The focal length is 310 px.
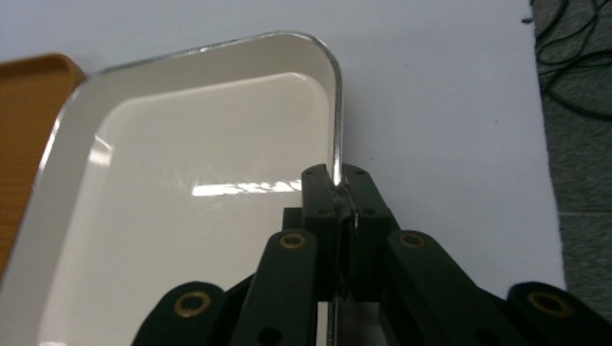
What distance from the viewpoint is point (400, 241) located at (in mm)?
69

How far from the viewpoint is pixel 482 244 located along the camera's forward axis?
3.98 inches

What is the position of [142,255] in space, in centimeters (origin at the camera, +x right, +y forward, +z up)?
(-7.2, 13.8, -3.7)

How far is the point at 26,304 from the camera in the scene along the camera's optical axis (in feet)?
0.471

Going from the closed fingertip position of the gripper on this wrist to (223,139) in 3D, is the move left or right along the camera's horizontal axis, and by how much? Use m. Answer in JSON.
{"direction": "left", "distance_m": 0.045}

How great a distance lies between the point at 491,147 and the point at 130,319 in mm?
153

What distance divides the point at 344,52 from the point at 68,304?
0.175 m

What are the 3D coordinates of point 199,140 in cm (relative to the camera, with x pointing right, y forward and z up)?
(-4.9, 14.6, 1.5)

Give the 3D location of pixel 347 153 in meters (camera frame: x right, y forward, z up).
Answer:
(0.017, 0.126, 0.008)

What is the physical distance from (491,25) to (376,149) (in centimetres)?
6.6

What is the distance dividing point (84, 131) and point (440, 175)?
0.179 metres

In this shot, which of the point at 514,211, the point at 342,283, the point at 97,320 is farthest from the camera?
the point at 97,320

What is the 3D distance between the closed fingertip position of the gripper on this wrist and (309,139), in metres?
0.021

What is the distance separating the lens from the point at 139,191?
0.495 feet

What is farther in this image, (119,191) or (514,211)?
(119,191)

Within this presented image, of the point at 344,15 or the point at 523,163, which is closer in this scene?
the point at 523,163

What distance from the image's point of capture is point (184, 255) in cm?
13.0

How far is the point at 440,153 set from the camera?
0.114 m

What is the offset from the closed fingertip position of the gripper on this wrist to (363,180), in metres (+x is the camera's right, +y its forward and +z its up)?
(0.008, -0.023, 0.004)

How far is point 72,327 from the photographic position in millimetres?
143

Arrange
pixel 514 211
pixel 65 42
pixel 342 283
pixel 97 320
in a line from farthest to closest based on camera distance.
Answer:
pixel 65 42 > pixel 97 320 > pixel 514 211 > pixel 342 283

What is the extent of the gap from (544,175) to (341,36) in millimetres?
97

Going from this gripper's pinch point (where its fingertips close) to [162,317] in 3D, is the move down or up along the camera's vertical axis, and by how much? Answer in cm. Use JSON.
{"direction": "down", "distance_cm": 1.7}

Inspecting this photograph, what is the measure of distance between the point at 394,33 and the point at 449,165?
0.062 metres

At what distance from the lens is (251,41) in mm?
125

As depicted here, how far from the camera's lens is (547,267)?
9.4cm

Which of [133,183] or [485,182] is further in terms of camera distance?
[133,183]
